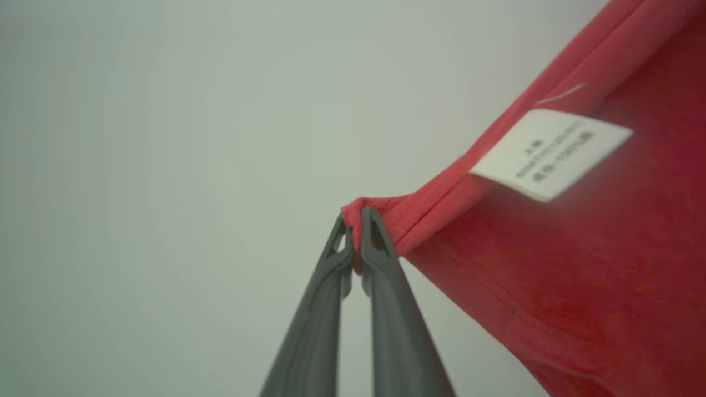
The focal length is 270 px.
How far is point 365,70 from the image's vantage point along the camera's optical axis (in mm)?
332

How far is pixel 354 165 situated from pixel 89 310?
45.3cm

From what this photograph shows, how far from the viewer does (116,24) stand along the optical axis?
1.285 ft

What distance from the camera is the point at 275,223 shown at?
0.340 m

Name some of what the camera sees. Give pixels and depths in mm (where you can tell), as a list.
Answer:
- white label [550, 154]
- plain pale backdrop [164, 164]: 349 mm
- hem [435, 190]
- garment [580, 276]

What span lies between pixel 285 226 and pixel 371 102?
7.43 inches

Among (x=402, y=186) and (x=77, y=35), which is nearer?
(x=402, y=186)

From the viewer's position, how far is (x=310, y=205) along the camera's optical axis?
338mm

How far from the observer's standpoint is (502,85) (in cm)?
36.3

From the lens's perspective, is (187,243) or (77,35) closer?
(187,243)

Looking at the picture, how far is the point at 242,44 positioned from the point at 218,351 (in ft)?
1.349

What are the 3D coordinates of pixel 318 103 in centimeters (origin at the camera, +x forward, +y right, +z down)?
(33.1, -4.2, -11.7)

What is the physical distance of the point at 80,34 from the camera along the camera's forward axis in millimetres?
394

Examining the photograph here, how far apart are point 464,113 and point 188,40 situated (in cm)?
38.3

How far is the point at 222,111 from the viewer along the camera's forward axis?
0.340m

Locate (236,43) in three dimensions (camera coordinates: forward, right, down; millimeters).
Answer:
(346, -149, -200)

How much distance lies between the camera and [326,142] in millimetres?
333

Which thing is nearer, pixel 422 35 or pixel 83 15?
pixel 422 35
